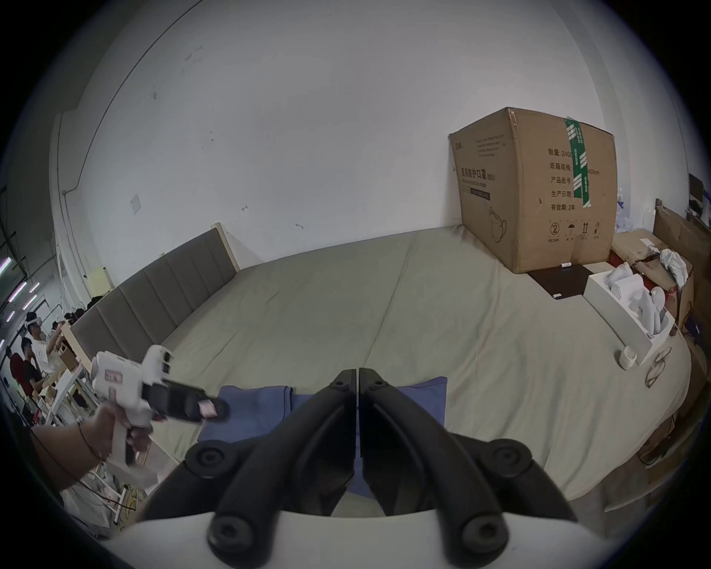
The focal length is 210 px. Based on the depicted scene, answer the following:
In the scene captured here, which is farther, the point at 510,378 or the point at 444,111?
the point at 444,111

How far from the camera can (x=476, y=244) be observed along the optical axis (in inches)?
30.71

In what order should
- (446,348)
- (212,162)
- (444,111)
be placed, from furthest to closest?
(212,162) > (444,111) > (446,348)

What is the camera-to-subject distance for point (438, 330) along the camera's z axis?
17.17 inches

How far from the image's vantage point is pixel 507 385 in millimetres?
273

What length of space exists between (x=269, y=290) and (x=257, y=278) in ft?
0.86

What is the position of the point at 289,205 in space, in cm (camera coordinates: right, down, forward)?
(-38.7, -46.5, 113.9)

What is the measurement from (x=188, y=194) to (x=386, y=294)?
1.60 metres

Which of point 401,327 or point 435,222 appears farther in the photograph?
point 435,222

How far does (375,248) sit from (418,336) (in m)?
0.62

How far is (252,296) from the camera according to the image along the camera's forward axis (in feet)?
2.86

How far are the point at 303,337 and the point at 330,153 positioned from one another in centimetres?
93.9

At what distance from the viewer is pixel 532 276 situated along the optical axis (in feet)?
1.63

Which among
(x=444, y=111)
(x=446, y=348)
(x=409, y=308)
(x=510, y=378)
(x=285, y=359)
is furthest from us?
(x=444, y=111)

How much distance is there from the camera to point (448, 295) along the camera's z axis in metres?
0.54

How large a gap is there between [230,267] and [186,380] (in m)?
0.99

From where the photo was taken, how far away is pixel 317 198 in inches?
43.41

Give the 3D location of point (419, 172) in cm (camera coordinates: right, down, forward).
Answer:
(33.0, -58.1, 96.2)

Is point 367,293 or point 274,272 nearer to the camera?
point 367,293

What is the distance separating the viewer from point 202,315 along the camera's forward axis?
85.7cm

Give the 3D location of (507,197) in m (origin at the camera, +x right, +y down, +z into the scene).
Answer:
(0.462, -0.264, 0.492)

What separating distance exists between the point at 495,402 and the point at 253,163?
1454mm

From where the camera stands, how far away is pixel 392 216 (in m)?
1.10
